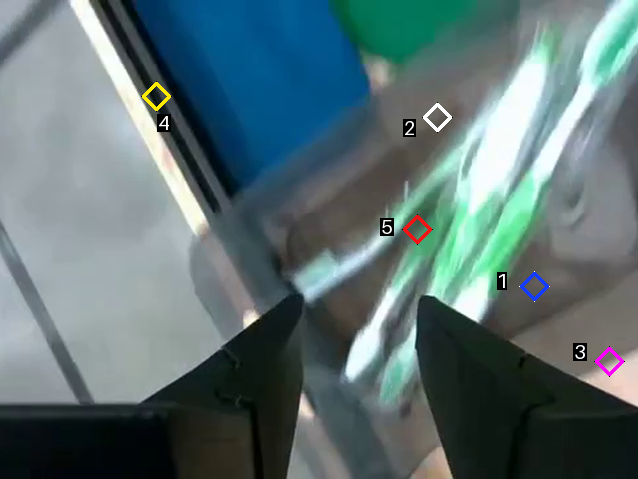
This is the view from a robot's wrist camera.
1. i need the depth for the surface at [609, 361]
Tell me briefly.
Somewhere near 21.5 cm.
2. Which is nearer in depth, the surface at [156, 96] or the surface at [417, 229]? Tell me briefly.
Should be the surface at [417, 229].
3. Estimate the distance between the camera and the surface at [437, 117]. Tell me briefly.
About 22.6 cm.
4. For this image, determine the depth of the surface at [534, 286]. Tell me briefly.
Approximately 22.3 cm.
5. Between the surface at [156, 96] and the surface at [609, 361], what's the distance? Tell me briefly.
29.4 cm
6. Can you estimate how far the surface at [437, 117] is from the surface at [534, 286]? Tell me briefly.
Best guess: 10.3 cm.
